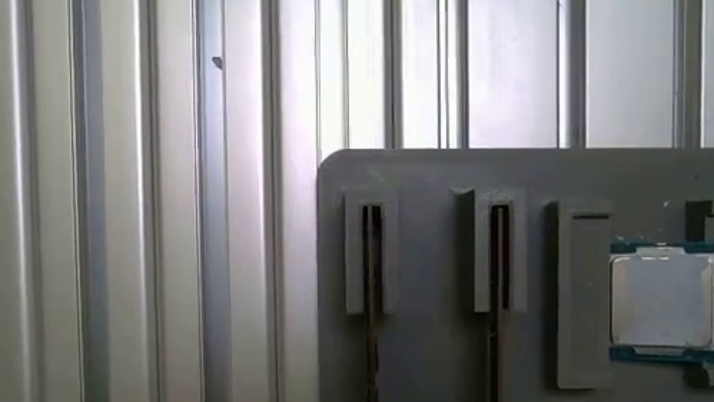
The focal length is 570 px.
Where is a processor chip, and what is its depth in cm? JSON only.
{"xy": [666, 285], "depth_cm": 17.3}
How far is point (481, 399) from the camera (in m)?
0.182
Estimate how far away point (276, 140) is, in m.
0.185
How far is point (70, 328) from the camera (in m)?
0.186
